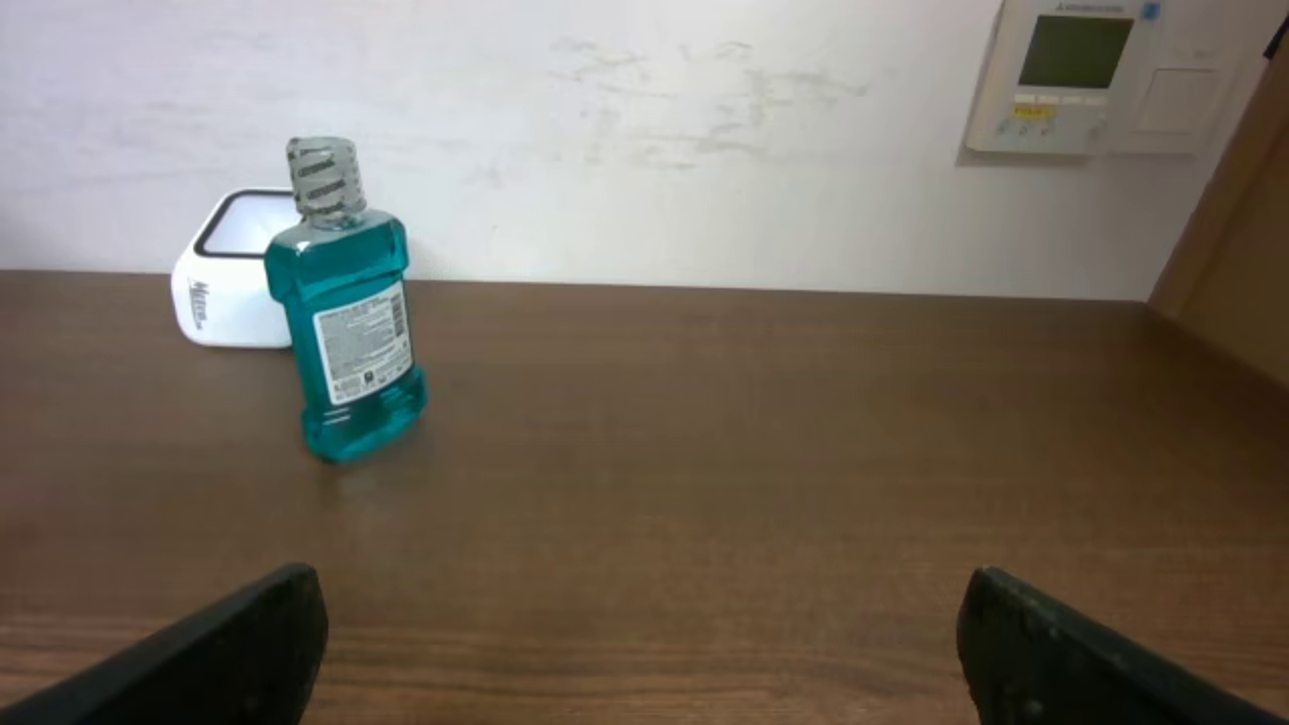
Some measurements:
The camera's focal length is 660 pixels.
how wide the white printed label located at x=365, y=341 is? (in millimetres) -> Around 51 mm.
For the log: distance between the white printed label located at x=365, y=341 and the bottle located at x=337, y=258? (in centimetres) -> Around 5.1 cm.
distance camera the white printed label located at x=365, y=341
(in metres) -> Around 0.363 m.
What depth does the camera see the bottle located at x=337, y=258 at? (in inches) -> Around 13.1 in.
